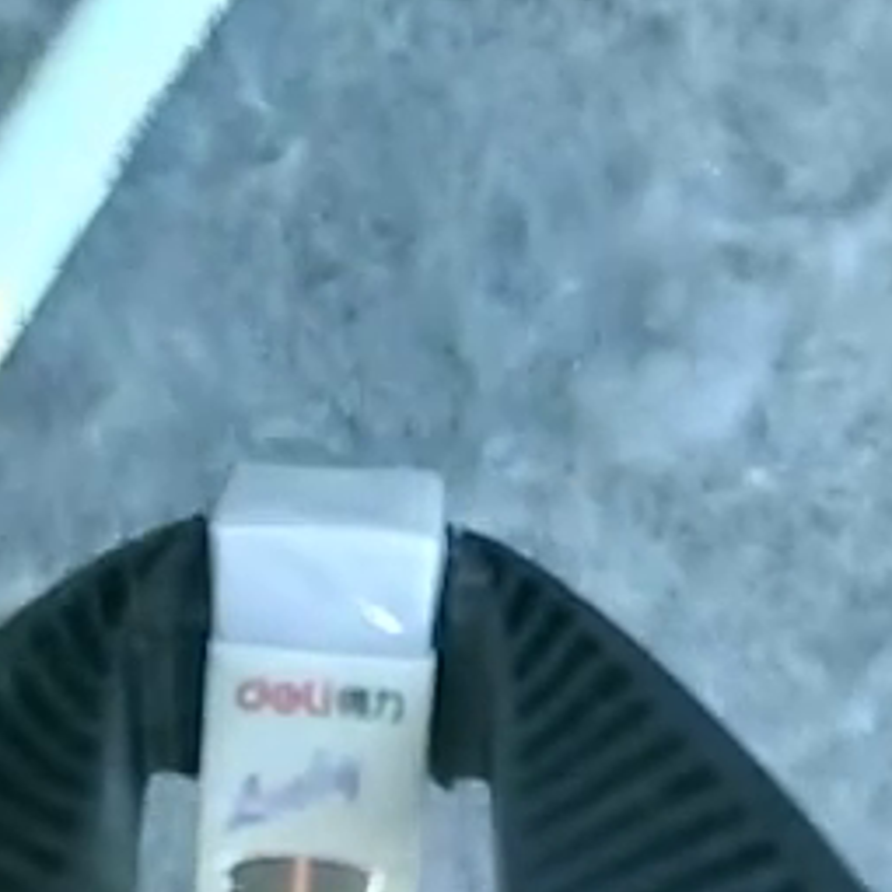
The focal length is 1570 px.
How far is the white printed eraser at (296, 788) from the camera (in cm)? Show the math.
True size ≈ 1.6 cm
Edge pixels: (200, 783), (420, 796)
Size in the image = sqrt((420 - 200)^2 + (796 - 783)^2) = 220 px
Depth = focal length * true size / size in the image = 1570 * 1.6 / 220 = 11.4 cm
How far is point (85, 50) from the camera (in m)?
0.151
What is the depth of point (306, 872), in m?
0.117
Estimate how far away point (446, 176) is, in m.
0.165
